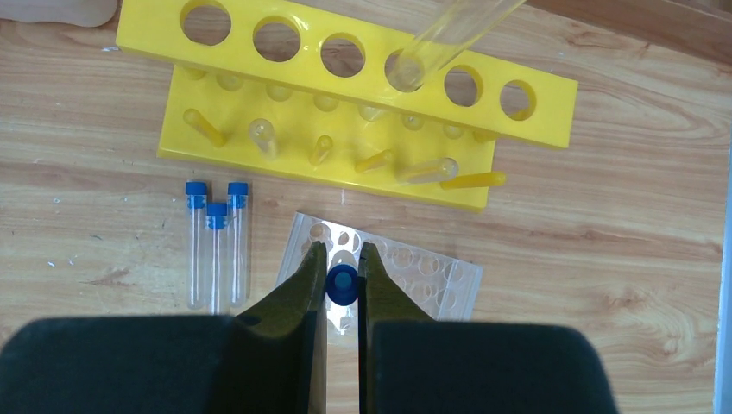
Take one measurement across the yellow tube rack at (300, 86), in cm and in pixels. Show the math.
Actual span ≈ 23.9 cm
Edge pixels: (175, 70), (569, 138)
Span in pixels = √((569 - 175)² + (138 - 70)²) = 400 px
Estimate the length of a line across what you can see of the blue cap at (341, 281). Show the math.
Actual span ≈ 1.4 cm
Edge pixels: (341, 264), (341, 305)
Span in pixels = 305 - 264 = 41 px
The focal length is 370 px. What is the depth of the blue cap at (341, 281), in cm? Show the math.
Distance = focal length · actual span / span in pixels = 370 · 1.4 / 41 = 12.6 cm
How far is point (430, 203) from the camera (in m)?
0.280
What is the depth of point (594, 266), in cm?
31.3
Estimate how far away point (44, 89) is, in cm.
23.1
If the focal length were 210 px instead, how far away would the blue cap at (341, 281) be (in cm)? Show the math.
Distance = focal length · actual span / span in pixels = 210 · 1.4 / 41 = 7.2 cm
